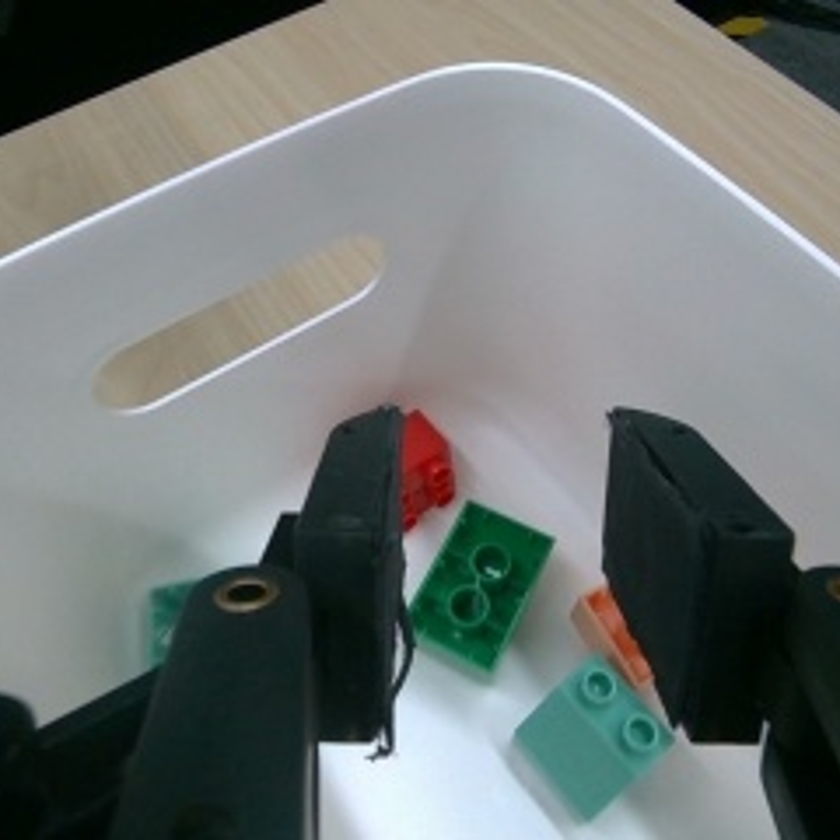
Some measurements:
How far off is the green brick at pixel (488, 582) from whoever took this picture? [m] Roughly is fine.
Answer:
0.24
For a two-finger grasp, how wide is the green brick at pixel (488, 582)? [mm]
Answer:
31
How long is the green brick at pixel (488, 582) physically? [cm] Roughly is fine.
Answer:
5
